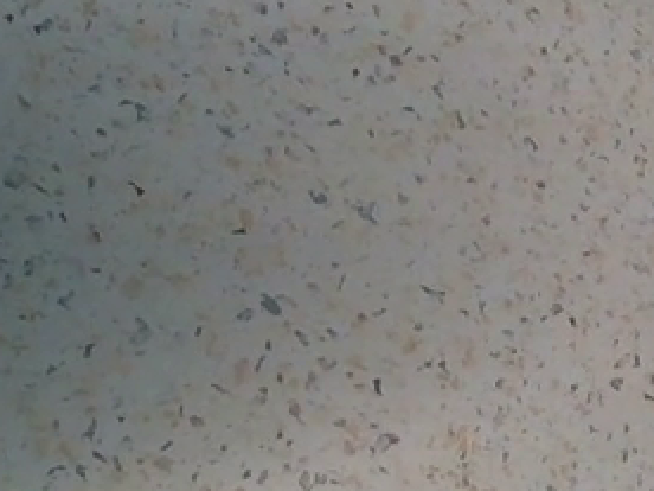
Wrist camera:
Prompt: the point at (285, 41) further than 40cm from cam
Options: Yes | No
Response: No

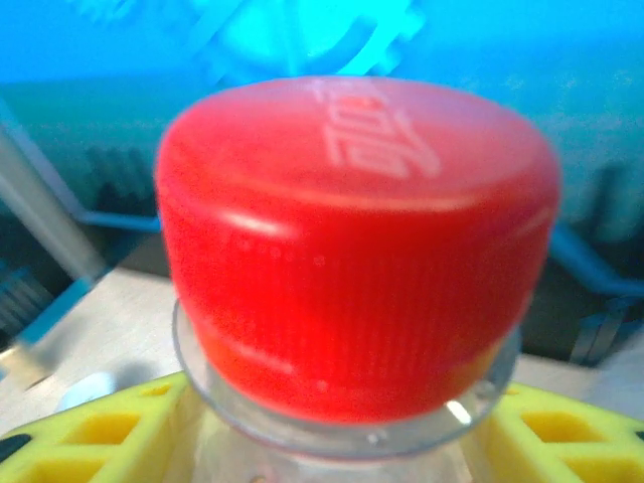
Prompt: the point at (135, 320) further than 160cm from cam
Options: Yes | No
Response: No

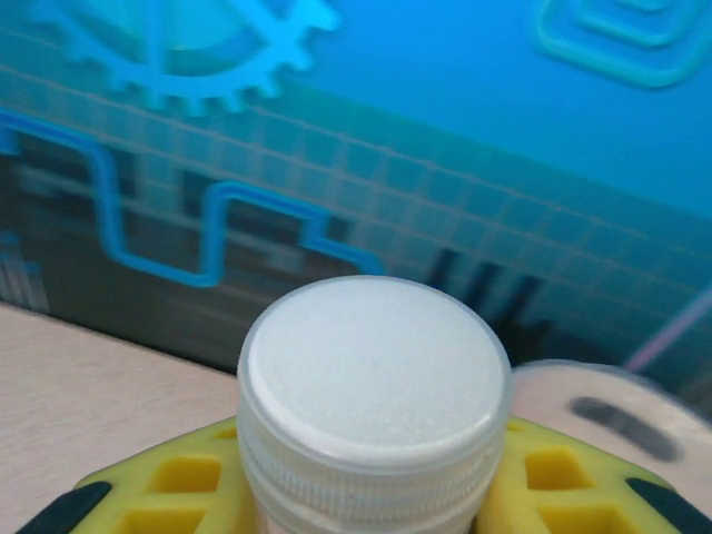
Prompt: the point at (485, 484) further than 10cm from cam
Options: No | Yes
Response: No

